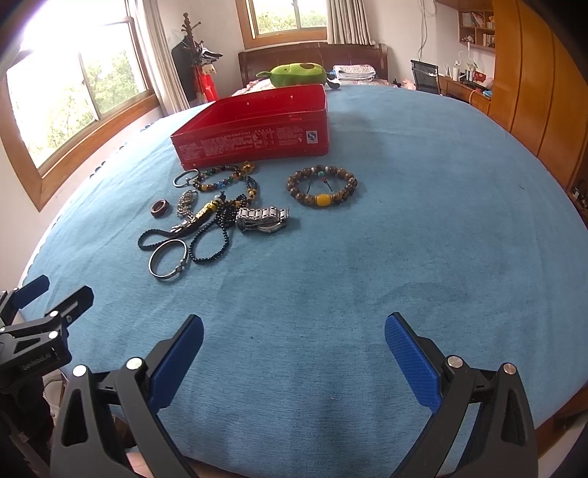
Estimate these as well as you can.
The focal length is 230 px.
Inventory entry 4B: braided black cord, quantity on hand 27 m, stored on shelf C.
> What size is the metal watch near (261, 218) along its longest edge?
5.0 cm
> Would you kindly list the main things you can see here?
Red box, beaded jewellery, metal band, blue cloth, windows, chair, green plush-like object.
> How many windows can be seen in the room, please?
Two windows can be seen in the room.
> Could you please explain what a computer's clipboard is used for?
A clipboard temporarily holds copied or cut data so that it can be pasted elsewhere.
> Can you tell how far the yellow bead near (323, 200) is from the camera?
22.8 cm
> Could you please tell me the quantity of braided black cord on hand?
There are 27 m of braided black cord on hand.
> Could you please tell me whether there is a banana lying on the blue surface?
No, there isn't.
